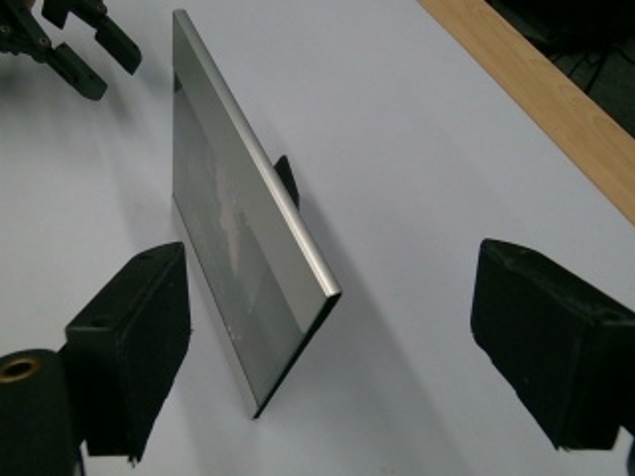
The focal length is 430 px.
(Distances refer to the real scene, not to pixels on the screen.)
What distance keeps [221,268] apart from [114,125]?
0.202 m

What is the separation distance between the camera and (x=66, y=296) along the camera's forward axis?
0.281 metres

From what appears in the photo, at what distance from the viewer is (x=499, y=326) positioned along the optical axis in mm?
92

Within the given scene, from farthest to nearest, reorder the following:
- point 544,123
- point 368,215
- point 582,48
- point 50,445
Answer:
1. point 582,48
2. point 544,123
3. point 368,215
4. point 50,445

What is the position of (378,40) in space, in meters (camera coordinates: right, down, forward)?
(0.060, -0.198, 0.434)

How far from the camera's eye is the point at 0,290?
0.279 metres

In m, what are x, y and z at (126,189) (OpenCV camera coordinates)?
(-0.149, -0.038, 0.327)

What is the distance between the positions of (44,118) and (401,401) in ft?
1.189

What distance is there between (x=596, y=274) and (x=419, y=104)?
197 mm

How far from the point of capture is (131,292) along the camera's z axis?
7.5cm

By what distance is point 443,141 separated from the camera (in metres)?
0.371

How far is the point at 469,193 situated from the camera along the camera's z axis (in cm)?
34.6

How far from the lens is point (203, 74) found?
0.184 metres

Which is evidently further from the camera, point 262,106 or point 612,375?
point 262,106

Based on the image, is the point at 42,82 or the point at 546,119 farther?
the point at 546,119

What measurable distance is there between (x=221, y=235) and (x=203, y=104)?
0.066 meters

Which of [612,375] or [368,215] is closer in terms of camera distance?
[612,375]

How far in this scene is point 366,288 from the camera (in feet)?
0.982

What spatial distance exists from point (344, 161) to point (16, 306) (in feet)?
0.848

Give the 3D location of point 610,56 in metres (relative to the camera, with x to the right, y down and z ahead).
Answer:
(1.049, -0.653, 1.595)

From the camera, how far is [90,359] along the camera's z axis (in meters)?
0.065

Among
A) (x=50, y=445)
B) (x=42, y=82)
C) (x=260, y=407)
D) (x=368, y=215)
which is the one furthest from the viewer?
(x=42, y=82)

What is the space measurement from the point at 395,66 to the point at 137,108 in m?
0.242
